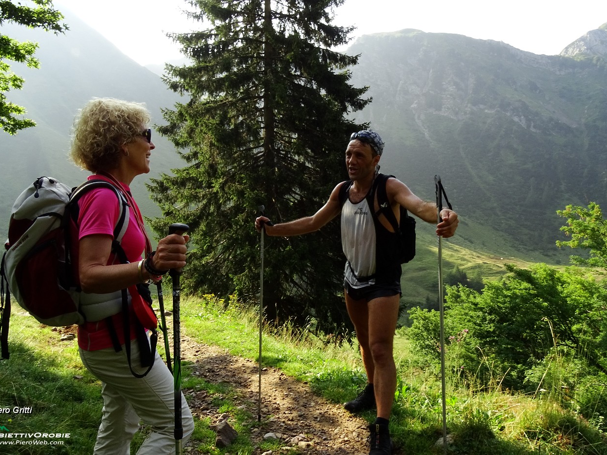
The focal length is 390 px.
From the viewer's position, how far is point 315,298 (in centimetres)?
1156

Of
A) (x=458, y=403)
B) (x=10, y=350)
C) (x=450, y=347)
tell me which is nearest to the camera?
(x=458, y=403)

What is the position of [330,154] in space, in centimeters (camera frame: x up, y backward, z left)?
(208, -1107, -77)

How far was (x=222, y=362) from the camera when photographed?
618cm

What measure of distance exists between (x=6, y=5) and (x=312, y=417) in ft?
30.1

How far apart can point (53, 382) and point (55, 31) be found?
7.50m

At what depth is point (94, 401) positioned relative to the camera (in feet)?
13.9

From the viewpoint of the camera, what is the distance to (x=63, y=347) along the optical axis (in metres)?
6.29

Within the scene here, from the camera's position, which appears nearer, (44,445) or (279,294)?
(44,445)

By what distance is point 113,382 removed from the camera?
2.00m

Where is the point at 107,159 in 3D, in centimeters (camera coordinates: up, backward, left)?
(37, -208, 107)

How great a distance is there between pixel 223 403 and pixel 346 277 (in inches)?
93.4

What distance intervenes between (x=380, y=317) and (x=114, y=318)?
2110 mm

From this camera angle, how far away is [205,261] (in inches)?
481

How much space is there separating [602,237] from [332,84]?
54.1ft

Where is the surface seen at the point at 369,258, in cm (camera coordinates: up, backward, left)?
(-27, -342, -57)

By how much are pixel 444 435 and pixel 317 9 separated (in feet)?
39.5

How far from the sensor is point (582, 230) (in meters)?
19.8

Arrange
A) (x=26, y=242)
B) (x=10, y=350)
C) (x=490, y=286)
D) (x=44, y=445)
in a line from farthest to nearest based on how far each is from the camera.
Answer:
(x=490, y=286) > (x=10, y=350) > (x=44, y=445) > (x=26, y=242)

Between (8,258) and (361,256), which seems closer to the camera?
(8,258)

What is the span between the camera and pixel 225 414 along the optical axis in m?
4.40

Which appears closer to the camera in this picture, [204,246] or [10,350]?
[10,350]

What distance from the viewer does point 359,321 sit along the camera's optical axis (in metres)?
3.75
